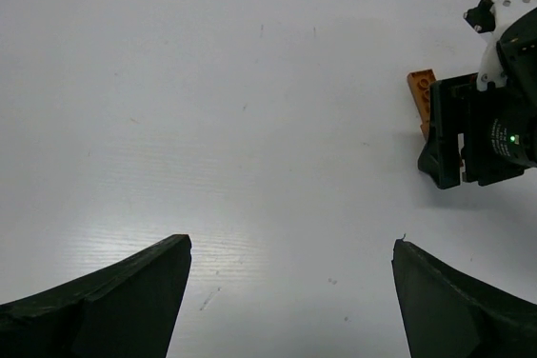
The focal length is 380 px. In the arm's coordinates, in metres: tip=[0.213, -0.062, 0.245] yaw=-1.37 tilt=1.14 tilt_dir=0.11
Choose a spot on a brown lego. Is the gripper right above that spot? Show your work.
Brown lego: pixel (421, 87)
Going straight down, the gripper lands at: (254, 278)
Offset right in the image: about 0.189 m
Offset up in the image: about 0.228 m
Image right, in the arm's axes = (cos(yaw), sin(yaw)) = (cos(-1.37), sin(-1.37)) = (0.199, -0.980)
Image up, in the arm's axes = (-sin(yaw), cos(yaw)) = (0.980, 0.199)
Move = offset right * image right + offset up * image up = 0.189 * (0.199, -0.980) + 0.228 * (0.980, 0.199) = (0.261, -0.140) m
Target = tip + move = (0.213, -0.062) + (0.261, -0.140) = (0.474, -0.202) m
Length of the move = sqrt(0.261^2 + (-0.140)^2) = 0.296 m
Lined up (within 0.02 m)? 0.296 >= 0.02, so no
